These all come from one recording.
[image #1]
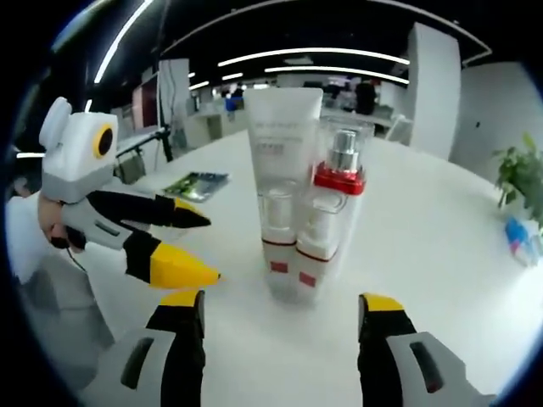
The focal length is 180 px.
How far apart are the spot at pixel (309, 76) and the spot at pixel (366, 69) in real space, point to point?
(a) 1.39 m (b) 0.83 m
a
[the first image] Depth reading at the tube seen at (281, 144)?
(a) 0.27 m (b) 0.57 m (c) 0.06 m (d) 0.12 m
d
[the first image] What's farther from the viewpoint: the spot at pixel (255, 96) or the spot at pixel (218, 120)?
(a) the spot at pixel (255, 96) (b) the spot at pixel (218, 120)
b
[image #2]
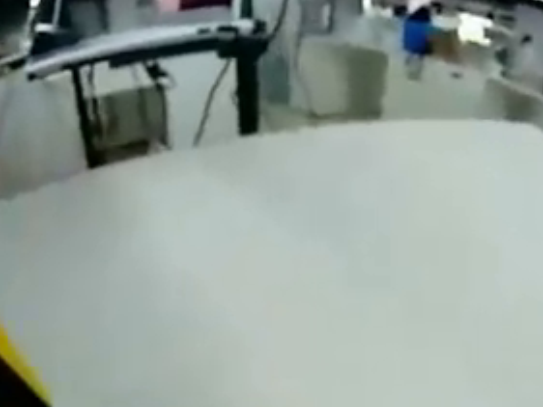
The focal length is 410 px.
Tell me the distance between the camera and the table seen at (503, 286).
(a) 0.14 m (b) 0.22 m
b
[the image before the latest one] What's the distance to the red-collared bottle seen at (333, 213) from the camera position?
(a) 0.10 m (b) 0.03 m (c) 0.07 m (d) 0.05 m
a
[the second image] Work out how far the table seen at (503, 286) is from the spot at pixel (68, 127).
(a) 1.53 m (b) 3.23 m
a
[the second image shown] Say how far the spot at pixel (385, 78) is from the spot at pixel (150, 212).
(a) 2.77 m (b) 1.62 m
a
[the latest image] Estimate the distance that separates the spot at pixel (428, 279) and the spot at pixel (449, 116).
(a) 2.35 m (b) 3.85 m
a
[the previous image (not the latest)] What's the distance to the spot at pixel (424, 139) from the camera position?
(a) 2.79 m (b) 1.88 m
b
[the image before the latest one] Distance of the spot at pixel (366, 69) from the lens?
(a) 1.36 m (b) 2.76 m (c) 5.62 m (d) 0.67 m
b
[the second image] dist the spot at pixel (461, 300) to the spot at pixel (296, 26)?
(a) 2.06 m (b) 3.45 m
b
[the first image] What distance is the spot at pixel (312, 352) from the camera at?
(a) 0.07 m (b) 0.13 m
b
